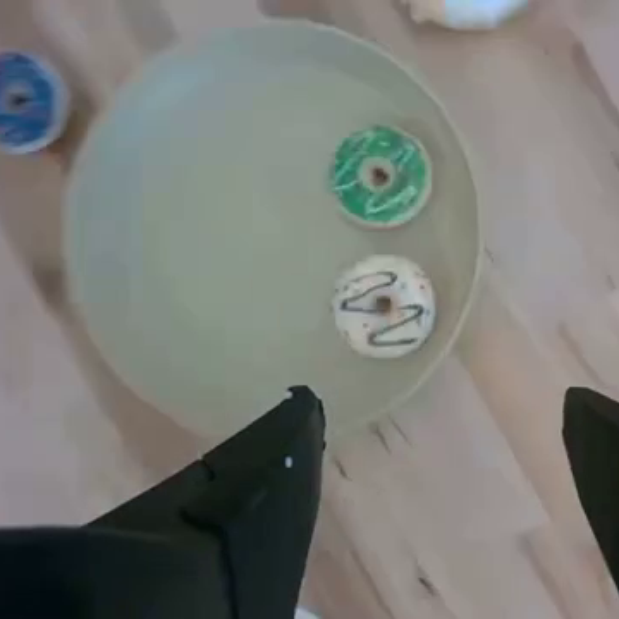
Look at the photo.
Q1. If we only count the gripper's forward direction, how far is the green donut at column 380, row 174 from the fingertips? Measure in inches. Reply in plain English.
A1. Counting only the direction the gripper points, the green donut at column 380, row 174 is ahead of the jaw tips by 6.7in.

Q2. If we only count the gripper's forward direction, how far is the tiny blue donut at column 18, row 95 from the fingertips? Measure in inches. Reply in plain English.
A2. Counting only the direction the gripper points, the tiny blue donut at column 18, row 95 is ahead of the jaw tips by 7.7in.

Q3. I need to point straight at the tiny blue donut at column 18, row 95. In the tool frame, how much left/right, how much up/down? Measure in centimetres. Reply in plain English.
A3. The alignment correction needed for the tiny blue donut at column 18, row 95 in the tool frame is 19.3cm left and 6.1cm up.

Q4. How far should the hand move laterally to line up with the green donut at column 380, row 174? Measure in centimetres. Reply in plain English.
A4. The lateral offset of the green donut at column 380, row 174 from the gripper fingertips is 1.5cm left.

